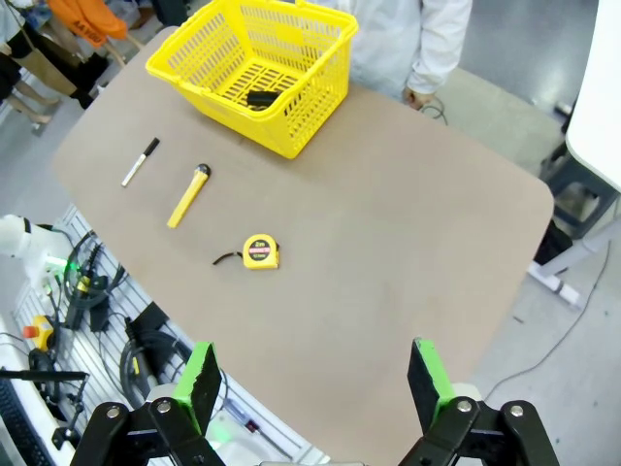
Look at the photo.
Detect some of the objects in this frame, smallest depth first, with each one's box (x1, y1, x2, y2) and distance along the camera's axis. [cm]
- yellow tape measure: [213, 234, 279, 270]; 58.9 cm
- black object: [246, 90, 280, 108]; 65.5 cm
- yellow utility knife: [167, 164, 212, 228]; 67.5 cm
- yellow plastic basket: [147, 0, 358, 158]; 70.5 cm
- black object: [132, 302, 169, 333]; 76.6 cm
- black object: [89, 277, 110, 333]; 80.0 cm
- black object: [535, 220, 572, 265]; 126.5 cm
- orange cloth: [48, 0, 127, 48]; 168.0 cm

